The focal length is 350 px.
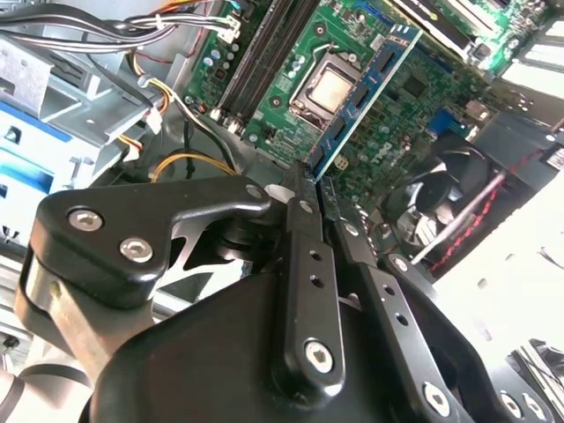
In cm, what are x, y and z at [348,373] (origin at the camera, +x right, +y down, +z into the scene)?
(1.4, 3.5, 7.3)

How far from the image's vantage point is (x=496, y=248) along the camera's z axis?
43.5cm

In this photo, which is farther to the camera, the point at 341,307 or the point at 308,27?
the point at 308,27

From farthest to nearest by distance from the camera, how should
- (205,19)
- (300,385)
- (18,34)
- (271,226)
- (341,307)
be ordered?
(205,19), (18,34), (271,226), (341,307), (300,385)

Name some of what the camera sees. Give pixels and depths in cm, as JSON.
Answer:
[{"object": "processor socket", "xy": [330, 87], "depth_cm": 32.7}, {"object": "motherboard", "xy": [290, 78], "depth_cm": 32.8}, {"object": "ram", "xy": [366, 87], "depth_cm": 15.8}]

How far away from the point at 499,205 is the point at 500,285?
298 mm

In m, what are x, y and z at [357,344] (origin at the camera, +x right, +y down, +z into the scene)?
(0.018, 0.032, 0.082)

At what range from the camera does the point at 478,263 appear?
447 millimetres

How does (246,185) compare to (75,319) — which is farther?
(246,185)

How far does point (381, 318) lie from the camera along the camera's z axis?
8.3 cm

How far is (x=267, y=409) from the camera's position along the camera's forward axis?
0.06m

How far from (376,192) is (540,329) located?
370 mm

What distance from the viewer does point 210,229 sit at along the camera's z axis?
0.11 meters

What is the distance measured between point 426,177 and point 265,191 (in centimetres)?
22.2

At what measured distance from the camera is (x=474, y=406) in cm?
8.1

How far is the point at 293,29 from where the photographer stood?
0.30 m

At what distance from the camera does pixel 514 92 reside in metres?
0.28

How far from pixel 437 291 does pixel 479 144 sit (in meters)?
0.24
